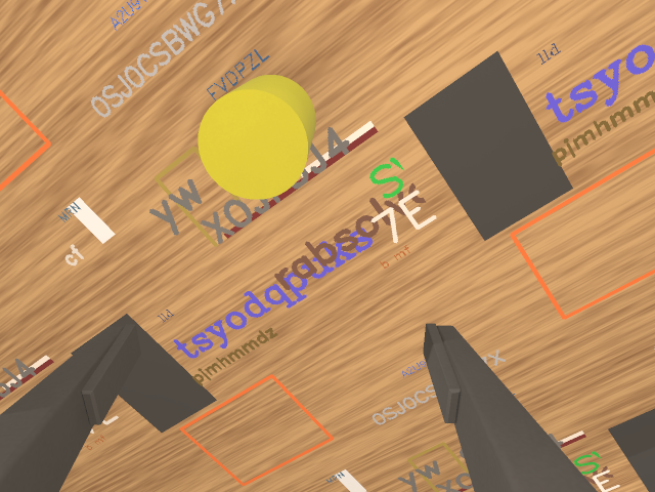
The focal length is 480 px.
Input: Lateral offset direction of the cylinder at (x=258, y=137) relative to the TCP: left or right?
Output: Left
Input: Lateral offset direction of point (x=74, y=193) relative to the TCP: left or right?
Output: Left
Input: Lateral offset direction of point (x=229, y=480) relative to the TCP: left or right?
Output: Left
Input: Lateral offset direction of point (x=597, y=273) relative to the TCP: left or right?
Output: Right
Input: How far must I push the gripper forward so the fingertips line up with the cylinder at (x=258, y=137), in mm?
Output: 67 millimeters
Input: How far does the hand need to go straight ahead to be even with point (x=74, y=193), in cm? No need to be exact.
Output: 12 centimeters
